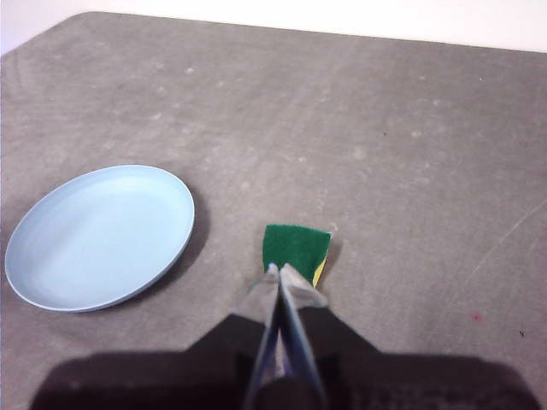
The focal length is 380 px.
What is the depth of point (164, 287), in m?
0.39
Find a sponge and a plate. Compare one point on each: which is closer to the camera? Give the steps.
Sponge: at (301, 247), depth ~ 36.9 cm
Plate: at (105, 234), depth ~ 44.0 cm
Comparison: 36.9 < 44.0
Closer to the camera: sponge
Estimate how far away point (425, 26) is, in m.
0.70
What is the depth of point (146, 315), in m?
0.37
